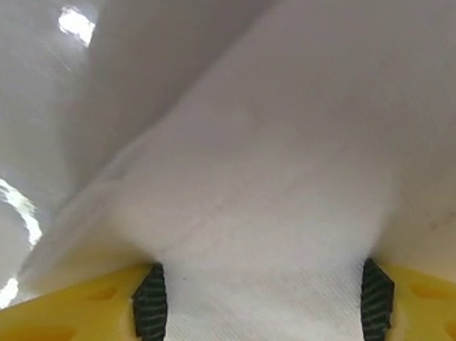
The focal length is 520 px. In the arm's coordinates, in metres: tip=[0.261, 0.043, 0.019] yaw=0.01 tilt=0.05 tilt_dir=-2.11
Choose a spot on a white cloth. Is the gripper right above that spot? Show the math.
White cloth: pixel (450, 106)
Going straight down, the gripper lands at: (263, 277)
Gap right in the picture: about 0.028 m
Gap up in the picture: about 0.037 m
Picture right, in the arm's axes = (cos(yaw), sin(yaw)) = (cos(0.01), sin(0.01)) = (1.000, 0.010)
Picture up, in the arm's axes = (-sin(yaw), cos(yaw)) = (-0.010, 1.000)
Move = gap right * picture right + gap up * picture up = 0.028 * (1.000, 0.010) + 0.037 * (-0.010, 1.000) = (0.028, 0.037) m
Goal = tip + move = (0.261, 0.043) + (0.028, 0.037) = (0.289, 0.080) m
Distance to move = sqrt(0.028^2 + 0.037^2) = 0.046 m
Lined up (within 0.02 m)? 0.046 >= 0.02, so no
